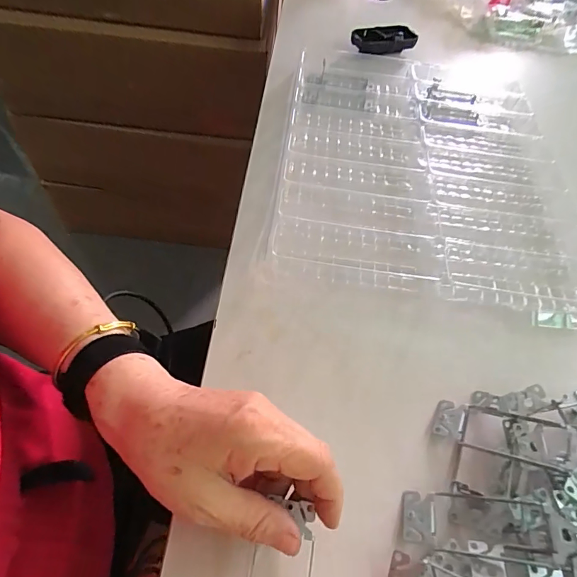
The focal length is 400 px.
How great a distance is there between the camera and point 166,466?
226mm

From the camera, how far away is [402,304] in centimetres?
39.5

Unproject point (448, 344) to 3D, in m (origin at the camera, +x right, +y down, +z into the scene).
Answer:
(0.147, 0.051, 0.375)

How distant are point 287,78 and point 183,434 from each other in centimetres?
53.3

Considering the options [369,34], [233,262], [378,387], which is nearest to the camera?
[378,387]

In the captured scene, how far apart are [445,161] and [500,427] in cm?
33.9

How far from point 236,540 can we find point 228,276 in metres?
0.218

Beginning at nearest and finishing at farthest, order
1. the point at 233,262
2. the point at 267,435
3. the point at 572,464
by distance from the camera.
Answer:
1. the point at 267,435
2. the point at 572,464
3. the point at 233,262

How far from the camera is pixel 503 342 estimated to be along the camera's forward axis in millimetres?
373

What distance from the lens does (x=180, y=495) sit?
0.740 ft

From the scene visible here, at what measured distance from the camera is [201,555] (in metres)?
0.264

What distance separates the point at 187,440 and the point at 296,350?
0.503 feet

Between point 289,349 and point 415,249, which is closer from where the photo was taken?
point 289,349

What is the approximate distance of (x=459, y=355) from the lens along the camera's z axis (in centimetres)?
36.8

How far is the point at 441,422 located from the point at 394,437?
0.039m

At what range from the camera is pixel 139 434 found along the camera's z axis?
0.232m

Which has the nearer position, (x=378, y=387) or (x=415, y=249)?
(x=378, y=387)

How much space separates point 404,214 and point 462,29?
56.2cm

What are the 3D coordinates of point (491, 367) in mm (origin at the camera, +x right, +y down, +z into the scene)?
(178, 69, 359)

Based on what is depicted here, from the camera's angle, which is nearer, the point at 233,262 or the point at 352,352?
the point at 352,352

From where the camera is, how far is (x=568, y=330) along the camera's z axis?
1.251ft

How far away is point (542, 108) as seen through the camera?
818 mm

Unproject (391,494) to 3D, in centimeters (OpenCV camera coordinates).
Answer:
(7.4, 15.0, 30.0)
